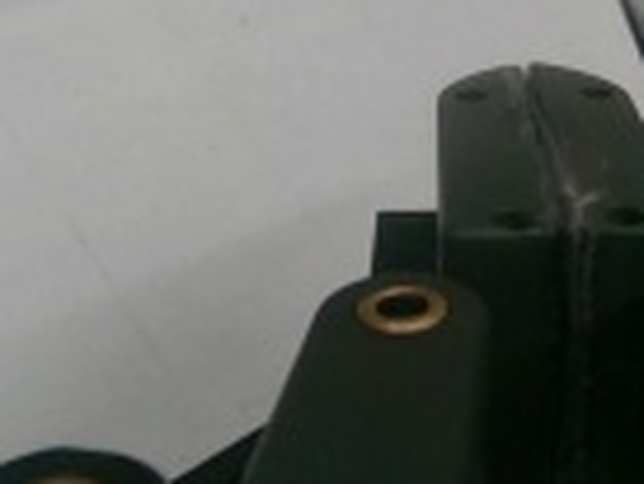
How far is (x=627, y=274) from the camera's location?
0.084 metres

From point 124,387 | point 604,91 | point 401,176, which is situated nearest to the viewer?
point 604,91

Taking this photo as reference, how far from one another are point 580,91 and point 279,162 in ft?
0.199

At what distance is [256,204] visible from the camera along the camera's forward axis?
156 millimetres

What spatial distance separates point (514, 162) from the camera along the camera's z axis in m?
0.095

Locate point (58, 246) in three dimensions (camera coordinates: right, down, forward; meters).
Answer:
(-0.036, 0.001, 0.149)

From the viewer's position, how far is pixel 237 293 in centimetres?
14.8

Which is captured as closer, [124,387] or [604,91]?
[604,91]

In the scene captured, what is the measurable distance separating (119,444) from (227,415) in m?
0.014

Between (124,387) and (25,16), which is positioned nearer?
(124,387)

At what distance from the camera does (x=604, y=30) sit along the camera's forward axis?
186mm

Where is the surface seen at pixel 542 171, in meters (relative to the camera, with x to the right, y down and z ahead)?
(0.021, -0.007, 0.094)

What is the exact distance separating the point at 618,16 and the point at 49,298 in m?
0.114

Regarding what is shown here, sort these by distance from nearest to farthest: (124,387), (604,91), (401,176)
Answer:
1. (604,91)
2. (124,387)
3. (401,176)

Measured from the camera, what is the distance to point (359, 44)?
0.176 meters

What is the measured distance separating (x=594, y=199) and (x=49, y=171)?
92 mm

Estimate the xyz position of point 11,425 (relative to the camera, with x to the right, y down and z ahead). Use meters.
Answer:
(-0.038, 0.023, 0.134)

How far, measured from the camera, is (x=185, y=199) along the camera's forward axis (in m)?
0.155

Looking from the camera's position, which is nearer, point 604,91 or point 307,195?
point 604,91

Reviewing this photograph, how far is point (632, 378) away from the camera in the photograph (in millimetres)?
85

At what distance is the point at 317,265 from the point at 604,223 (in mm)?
72

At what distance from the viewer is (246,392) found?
140mm
